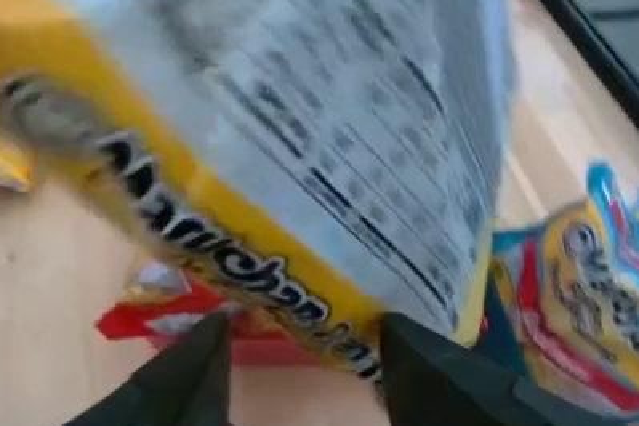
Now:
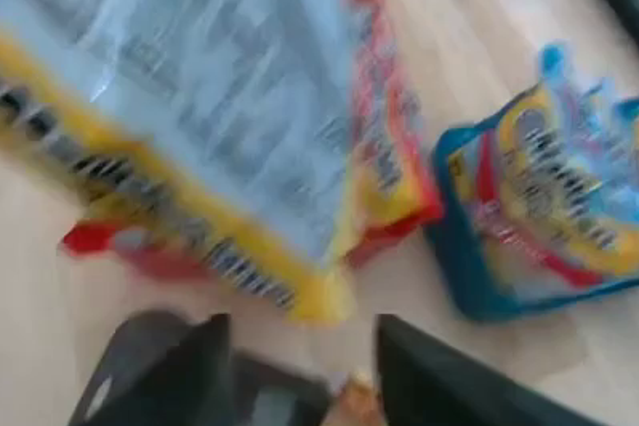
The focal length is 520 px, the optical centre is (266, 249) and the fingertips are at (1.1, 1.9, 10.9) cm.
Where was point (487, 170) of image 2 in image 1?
[530, 279]
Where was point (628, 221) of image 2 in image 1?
out of view
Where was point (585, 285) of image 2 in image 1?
[635, 409]
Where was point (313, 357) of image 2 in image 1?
out of view
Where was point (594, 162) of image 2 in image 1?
out of view
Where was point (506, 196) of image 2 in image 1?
[550, 307]
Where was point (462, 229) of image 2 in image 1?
[506, 336]
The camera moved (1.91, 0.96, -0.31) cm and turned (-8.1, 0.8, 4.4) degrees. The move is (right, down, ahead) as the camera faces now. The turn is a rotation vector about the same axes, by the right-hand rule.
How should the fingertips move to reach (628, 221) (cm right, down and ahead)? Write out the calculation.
In image 1: out of view, so can't triangulate
Depth ≈ 25.1 cm
Right of the camera ≈ 17.7 cm
Down from the camera ≈ -1.4 cm
From the fingertips = (right, down, depth) - fingertips = (17.7, -1.4, 25.1) - (1.1, 1.9, 10.9) = (16.6, -3.3, 14.2) cm
Between the fingers? no
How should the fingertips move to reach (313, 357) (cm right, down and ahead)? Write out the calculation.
In image 1: out of view, so can't triangulate
Depth ≈ 33.5 cm
Right of the camera = (x - centre x) * depth / focal length = (313 - 266) * 33.5 / 520 = 3.0 cm
Down from the camera = (y - centre y) * depth / focal length = (357 - 249) * 33.5 / 520 = 7.0 cm
From the fingertips = (right, down, depth) - fingertips = (3.0, 7.0, 33.5) - (1.1, 1.9, 10.9) = (1.9, 5.1, 22.6) cm
Between the fingers? no
